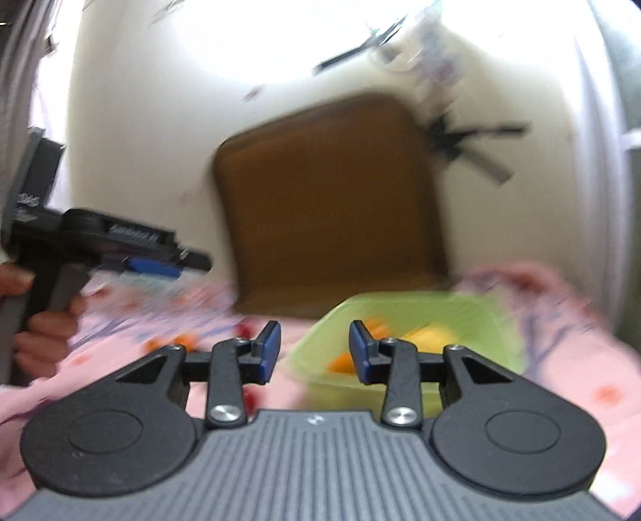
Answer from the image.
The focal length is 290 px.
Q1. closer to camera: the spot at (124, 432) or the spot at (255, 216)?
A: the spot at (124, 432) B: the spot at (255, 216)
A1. A: the spot at (124, 432)

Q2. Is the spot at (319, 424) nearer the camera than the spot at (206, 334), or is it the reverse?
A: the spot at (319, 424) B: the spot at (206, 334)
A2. A: the spot at (319, 424)

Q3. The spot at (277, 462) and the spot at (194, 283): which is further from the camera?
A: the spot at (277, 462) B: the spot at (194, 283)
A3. B: the spot at (194, 283)

